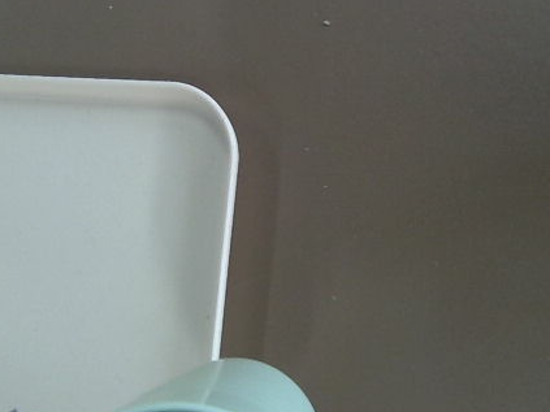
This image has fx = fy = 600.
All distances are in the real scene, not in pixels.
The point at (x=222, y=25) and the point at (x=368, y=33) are 0.069 metres apart.
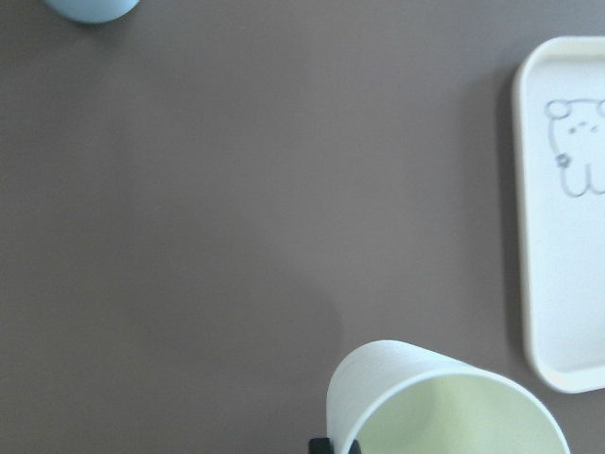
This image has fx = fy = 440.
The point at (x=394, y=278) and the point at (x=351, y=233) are 0.039 metres apart.
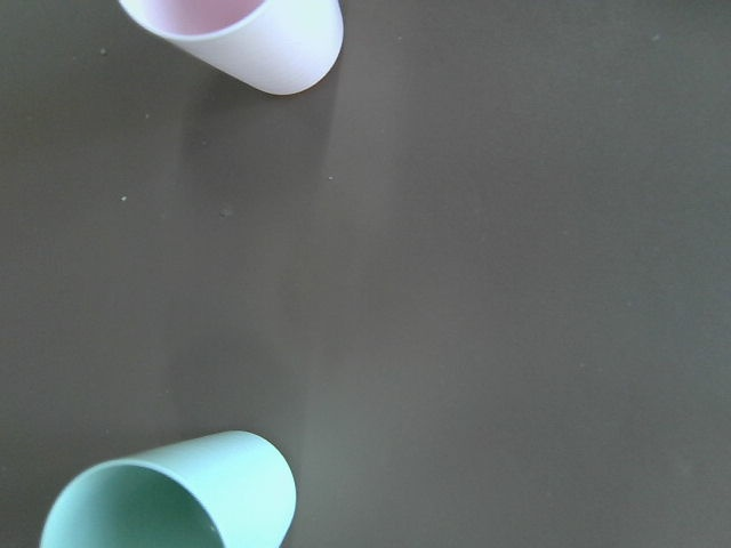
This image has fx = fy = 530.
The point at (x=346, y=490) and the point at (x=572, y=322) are 0.127 metres apart.
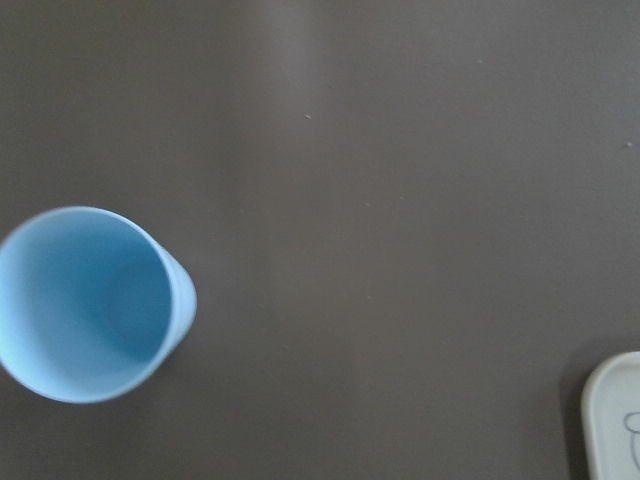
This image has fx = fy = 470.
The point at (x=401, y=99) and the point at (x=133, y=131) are 0.170 metres apart.
